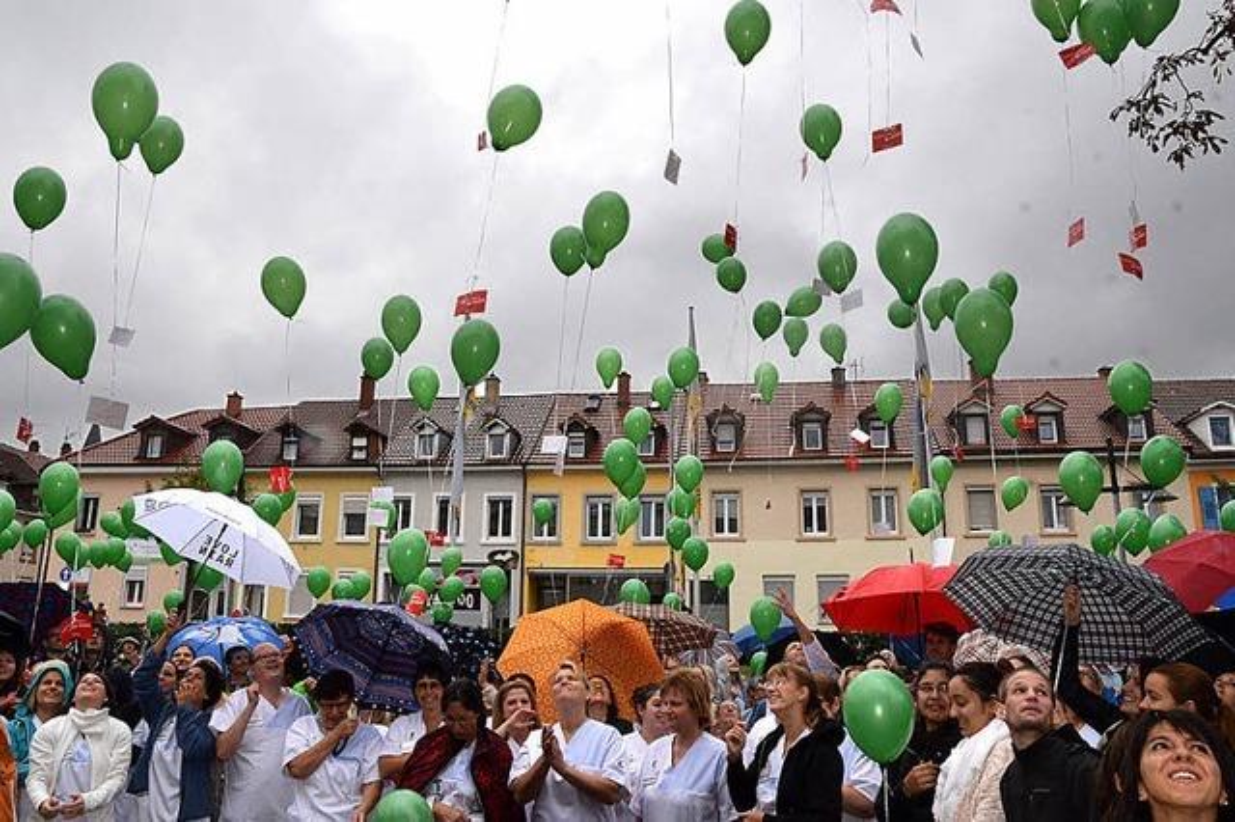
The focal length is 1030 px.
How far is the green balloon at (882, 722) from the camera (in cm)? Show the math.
Edges: (880, 668), (880, 765)
Physical size ~ 34.3 cm
Size in pixels = 765 - 668 = 97 px
Distance from the camera = focal length * physical size / size in pixels = 1030 * 34.3 / 97 = 364.2 cm
